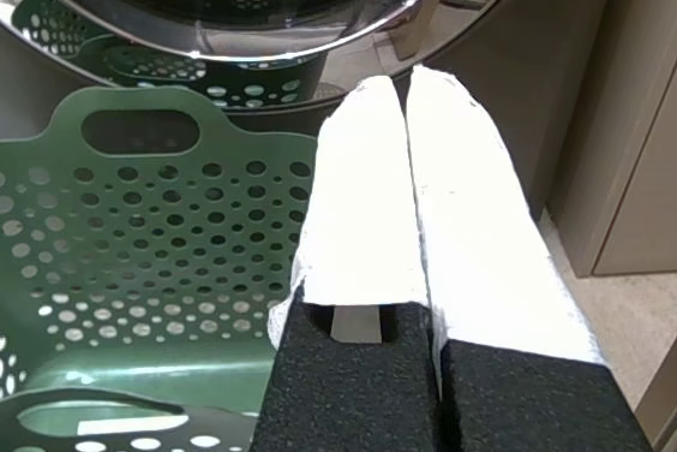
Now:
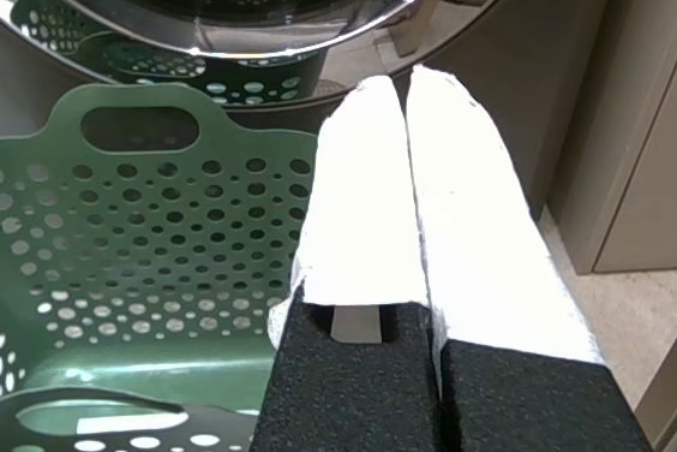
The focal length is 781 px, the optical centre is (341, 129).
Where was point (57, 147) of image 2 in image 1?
[58, 150]
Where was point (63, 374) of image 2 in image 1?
[63, 376]
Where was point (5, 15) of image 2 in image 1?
[6, 18]
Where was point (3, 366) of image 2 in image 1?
[3, 368]
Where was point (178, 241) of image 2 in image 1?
[178, 243]
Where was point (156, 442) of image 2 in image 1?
[157, 444]
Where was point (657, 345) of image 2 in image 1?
[656, 347]
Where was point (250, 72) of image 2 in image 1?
[250, 75]
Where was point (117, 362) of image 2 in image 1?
[117, 364]
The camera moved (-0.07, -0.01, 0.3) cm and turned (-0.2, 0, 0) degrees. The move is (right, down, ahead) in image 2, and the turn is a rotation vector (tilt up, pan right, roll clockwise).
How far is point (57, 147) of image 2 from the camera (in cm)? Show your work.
In image 1: (58, 150)
Lens distortion: small
With the camera's turn undone = (58, 150) rotated by (0.2, 0, 0) degrees = (58, 147)
Shift in x = 58 - 57 = 1 px, too small to triangulate
Depth ≈ 68.6 cm
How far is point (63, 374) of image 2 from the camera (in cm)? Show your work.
In image 1: (63, 376)
Lens distortion: small
With the camera's turn undone = (63, 376) rotated by (0.2, 0, 0) degrees = (63, 373)
Shift in y = 373 - 374 = -1 px, too small to triangulate
Depth ≈ 83.1 cm
